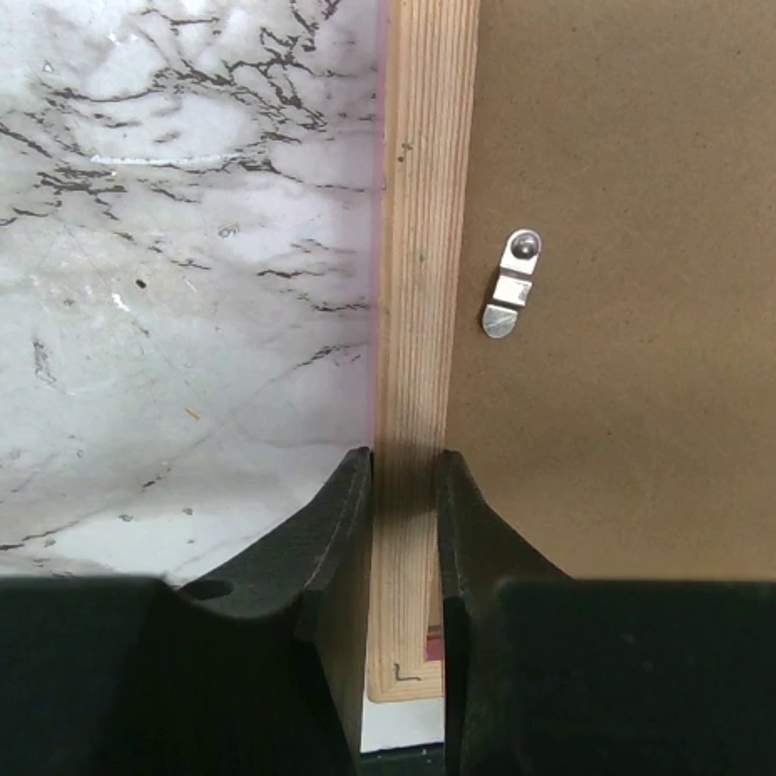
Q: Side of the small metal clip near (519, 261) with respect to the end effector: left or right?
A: right
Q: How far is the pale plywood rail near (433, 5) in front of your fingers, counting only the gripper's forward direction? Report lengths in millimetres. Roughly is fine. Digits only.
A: 33
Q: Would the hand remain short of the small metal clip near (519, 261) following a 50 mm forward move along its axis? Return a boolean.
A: false
